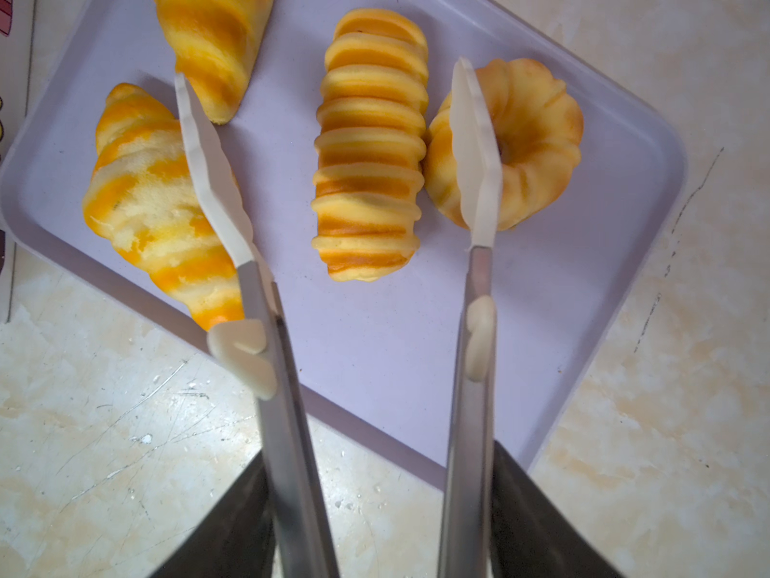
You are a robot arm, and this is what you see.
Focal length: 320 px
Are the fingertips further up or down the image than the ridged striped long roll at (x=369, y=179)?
down

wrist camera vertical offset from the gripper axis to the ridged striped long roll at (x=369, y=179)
5.5 cm up

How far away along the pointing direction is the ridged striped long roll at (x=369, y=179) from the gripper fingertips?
~12.9 cm

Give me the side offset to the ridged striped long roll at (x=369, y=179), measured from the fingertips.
0.6 cm to the left

